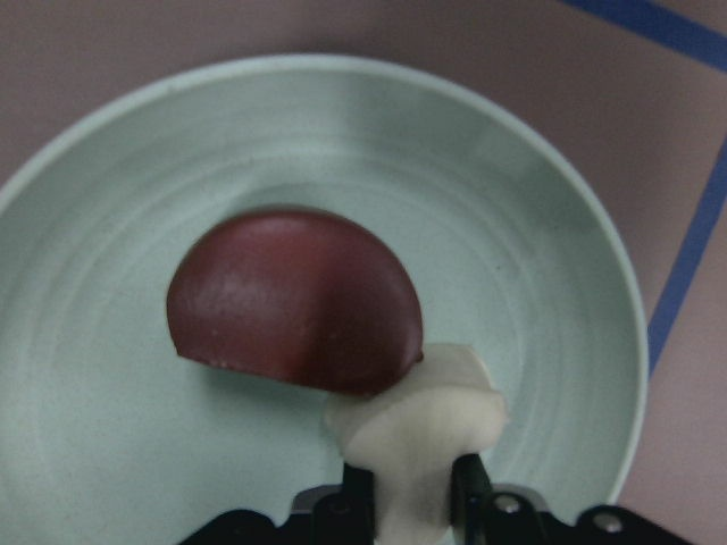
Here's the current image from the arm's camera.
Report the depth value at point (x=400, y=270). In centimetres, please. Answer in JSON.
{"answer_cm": 15.3}
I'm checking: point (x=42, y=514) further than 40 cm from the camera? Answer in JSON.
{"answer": false}
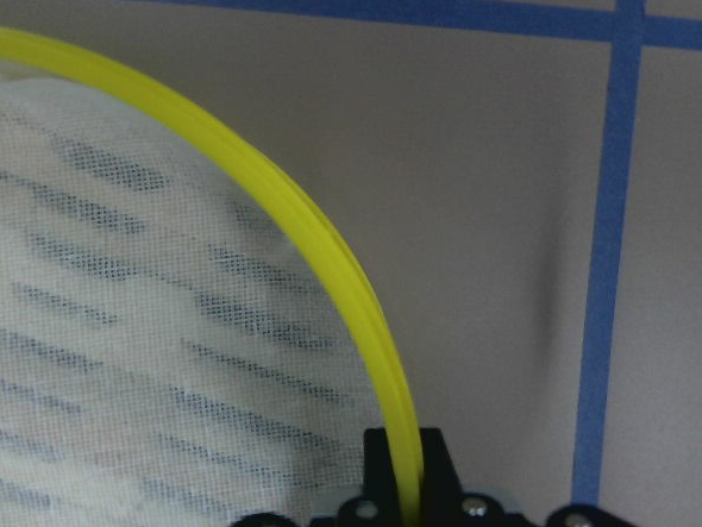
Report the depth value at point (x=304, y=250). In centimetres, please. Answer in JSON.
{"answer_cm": 12.5}
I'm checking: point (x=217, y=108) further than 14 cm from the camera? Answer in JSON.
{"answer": true}
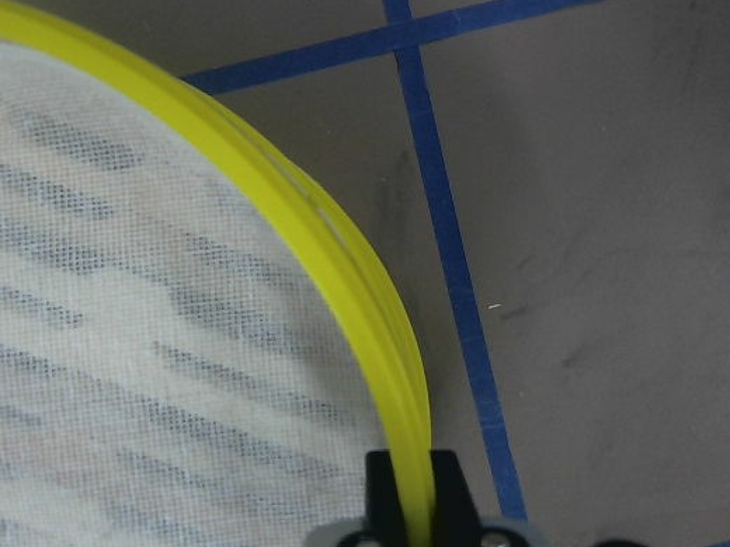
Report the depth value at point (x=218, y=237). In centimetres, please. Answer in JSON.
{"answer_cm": 16.8}
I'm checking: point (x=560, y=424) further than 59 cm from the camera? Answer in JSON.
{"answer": false}
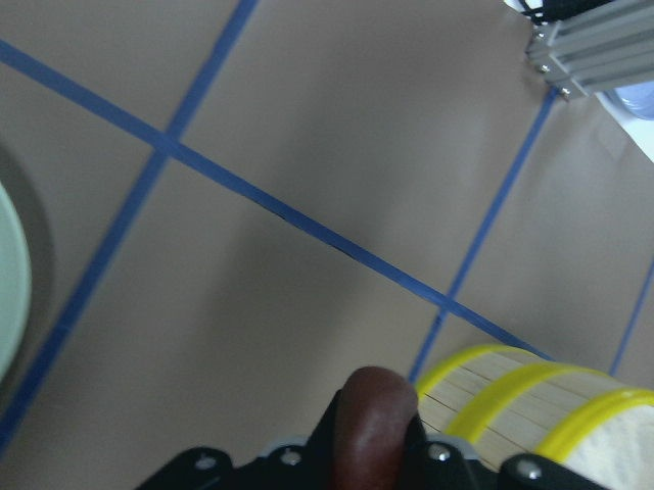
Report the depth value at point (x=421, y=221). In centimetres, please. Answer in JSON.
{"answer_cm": 38.1}
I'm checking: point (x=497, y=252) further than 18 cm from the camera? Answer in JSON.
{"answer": true}
